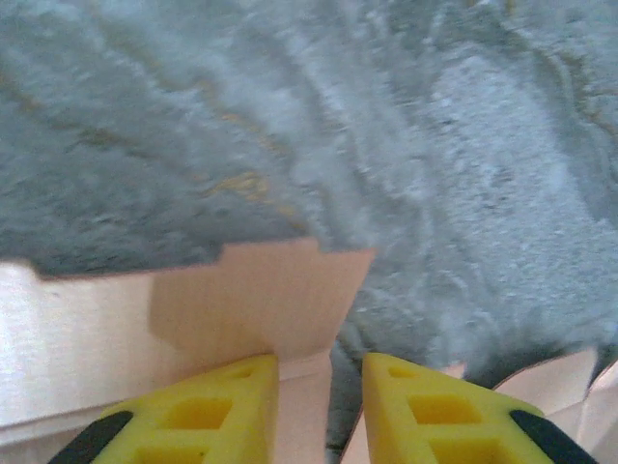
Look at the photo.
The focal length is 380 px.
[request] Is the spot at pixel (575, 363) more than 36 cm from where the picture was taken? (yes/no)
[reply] No
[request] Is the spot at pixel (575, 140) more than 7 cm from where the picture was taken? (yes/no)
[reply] Yes
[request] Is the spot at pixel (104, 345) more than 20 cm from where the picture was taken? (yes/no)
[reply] No
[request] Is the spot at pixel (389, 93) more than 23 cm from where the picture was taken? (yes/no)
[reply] No
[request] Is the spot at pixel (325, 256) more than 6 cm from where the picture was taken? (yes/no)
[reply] Yes
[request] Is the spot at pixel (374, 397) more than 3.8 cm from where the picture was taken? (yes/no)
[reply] Yes
